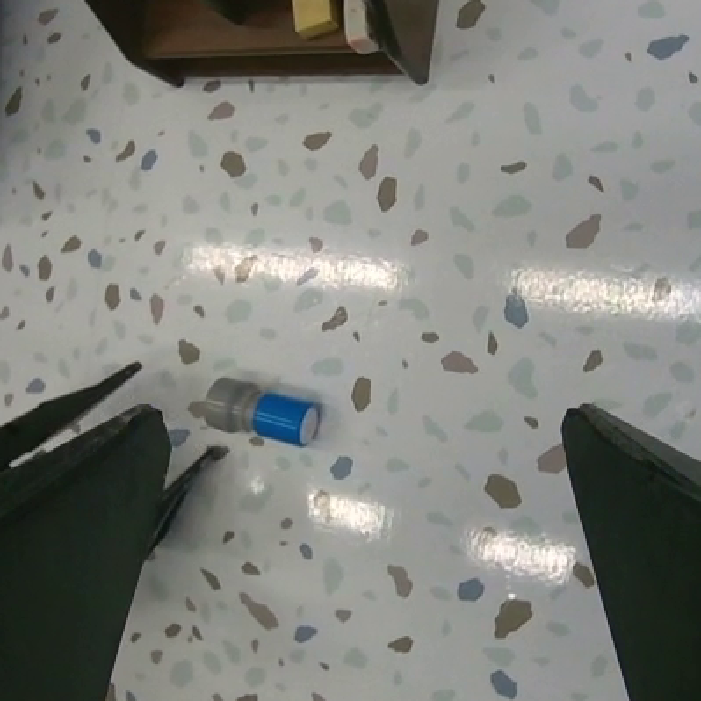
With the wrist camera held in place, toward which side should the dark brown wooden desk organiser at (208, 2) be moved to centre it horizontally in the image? right
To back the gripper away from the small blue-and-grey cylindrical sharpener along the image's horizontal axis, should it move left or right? right
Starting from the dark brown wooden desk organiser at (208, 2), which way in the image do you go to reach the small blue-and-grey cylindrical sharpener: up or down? down
